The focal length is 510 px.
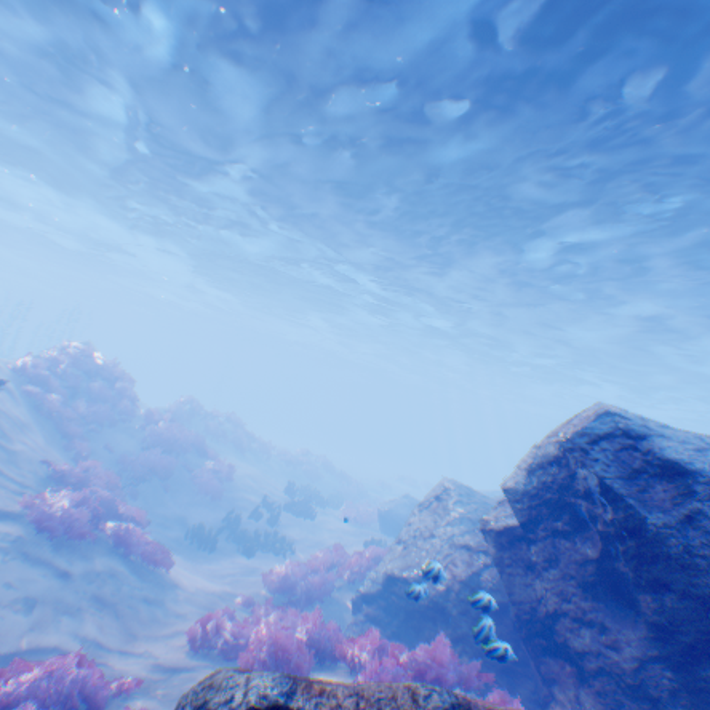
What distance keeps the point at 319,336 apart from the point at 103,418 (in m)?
42.6

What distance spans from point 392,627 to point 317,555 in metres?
4.37

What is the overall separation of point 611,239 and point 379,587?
14.2 m

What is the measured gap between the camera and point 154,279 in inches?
1996

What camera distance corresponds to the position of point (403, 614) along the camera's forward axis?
1082cm

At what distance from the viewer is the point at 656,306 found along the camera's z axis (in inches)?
938

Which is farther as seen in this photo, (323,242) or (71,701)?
(323,242)

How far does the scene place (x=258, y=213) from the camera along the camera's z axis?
80.2 ft

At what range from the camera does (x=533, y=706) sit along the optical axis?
823 centimetres

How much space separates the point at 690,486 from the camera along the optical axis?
529cm

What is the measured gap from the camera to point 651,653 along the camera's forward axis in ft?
19.2

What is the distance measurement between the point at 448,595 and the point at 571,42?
1099cm

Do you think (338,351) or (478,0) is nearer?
(478,0)

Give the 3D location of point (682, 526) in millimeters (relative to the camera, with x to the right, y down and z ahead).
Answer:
(3158, 1623, 5206)

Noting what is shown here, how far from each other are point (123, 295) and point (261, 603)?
216ft

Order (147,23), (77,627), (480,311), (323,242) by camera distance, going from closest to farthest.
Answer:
1. (77,627)
2. (147,23)
3. (323,242)
4. (480,311)

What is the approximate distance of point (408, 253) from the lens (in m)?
24.9

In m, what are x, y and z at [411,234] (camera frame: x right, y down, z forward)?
(2.51, -5.45, 22.30)

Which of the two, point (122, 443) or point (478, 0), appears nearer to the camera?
point (478, 0)

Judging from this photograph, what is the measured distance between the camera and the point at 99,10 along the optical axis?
1224 cm

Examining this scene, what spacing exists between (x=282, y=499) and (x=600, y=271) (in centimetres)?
1692

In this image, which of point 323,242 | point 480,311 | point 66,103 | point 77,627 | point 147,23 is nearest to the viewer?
point 77,627

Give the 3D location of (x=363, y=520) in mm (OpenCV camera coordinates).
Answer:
(411, 7977, 26259)
